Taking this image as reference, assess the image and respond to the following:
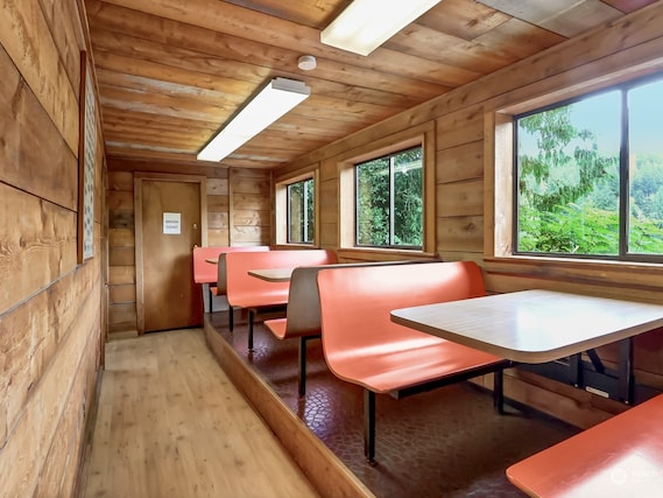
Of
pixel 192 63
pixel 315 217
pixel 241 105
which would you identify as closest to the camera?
pixel 192 63

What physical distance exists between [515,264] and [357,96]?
1503 millimetres

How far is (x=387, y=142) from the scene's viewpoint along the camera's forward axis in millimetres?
3148

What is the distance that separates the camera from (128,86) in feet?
7.73

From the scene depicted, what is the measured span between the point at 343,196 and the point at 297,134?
727mm

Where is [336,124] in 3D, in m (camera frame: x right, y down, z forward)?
(0.04, -1.07, 3.30)

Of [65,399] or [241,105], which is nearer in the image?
[65,399]

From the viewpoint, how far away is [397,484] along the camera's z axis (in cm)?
146

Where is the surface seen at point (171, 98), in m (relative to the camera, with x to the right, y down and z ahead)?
(-1.08, -1.01, 2.57)

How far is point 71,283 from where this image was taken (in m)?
1.41

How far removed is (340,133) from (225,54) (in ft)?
5.69

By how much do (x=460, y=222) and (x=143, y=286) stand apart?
379 cm

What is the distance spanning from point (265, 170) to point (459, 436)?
168 inches

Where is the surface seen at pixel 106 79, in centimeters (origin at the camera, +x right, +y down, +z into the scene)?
(-133, -100, 224)

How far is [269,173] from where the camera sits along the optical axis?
5284 mm

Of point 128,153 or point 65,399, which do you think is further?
point 128,153

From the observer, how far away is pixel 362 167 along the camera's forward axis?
3.77 meters

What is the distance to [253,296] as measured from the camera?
11.1 feet

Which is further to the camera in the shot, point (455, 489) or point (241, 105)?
point (241, 105)

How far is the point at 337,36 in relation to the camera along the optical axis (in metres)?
1.74

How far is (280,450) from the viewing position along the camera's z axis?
2.07 m

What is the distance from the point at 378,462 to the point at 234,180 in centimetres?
417

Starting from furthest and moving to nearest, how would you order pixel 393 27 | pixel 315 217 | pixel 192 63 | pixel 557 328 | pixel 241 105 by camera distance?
pixel 315 217
pixel 241 105
pixel 192 63
pixel 393 27
pixel 557 328
